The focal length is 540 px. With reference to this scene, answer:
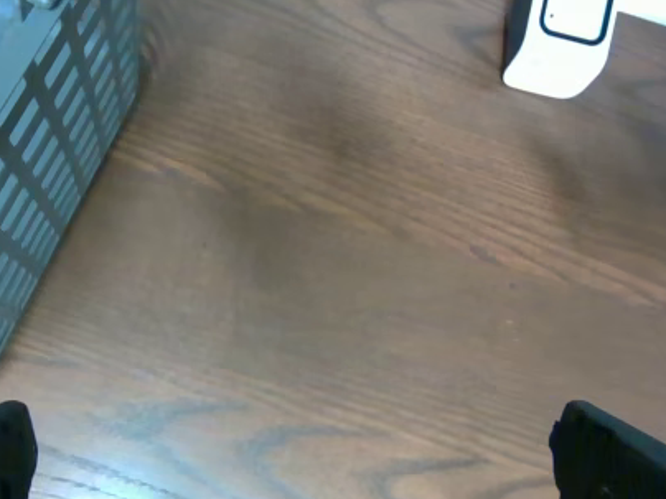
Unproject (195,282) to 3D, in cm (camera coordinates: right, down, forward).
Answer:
(-12.4, 3.0, 47.5)

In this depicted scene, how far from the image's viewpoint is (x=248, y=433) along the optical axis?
17.84 inches

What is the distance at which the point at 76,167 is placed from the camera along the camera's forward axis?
39.5 cm

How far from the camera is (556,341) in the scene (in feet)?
1.759

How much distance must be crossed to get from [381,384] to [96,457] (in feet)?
0.819

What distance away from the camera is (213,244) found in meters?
0.487

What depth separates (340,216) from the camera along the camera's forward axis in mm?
521

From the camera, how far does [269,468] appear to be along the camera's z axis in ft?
1.476

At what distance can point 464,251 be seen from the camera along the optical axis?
539 millimetres

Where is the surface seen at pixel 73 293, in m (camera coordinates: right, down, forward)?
(-0.226, 0.039, 0.449)

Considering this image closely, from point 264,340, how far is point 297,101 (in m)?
0.242

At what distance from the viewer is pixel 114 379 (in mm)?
440

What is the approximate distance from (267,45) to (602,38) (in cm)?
33.7

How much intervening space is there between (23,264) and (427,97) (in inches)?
16.51

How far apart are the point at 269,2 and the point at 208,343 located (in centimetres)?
36.3

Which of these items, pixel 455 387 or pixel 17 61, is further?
pixel 455 387

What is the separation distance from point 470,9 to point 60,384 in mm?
575

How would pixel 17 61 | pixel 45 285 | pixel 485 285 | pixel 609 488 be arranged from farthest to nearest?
pixel 485 285 > pixel 45 285 > pixel 17 61 > pixel 609 488

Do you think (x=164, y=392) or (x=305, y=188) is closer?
(x=164, y=392)

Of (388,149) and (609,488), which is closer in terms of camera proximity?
(609,488)

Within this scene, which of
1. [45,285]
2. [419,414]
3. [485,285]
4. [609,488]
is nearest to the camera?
[609,488]

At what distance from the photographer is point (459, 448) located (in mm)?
490

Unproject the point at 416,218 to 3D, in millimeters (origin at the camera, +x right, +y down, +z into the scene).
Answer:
(81, -31, 537)
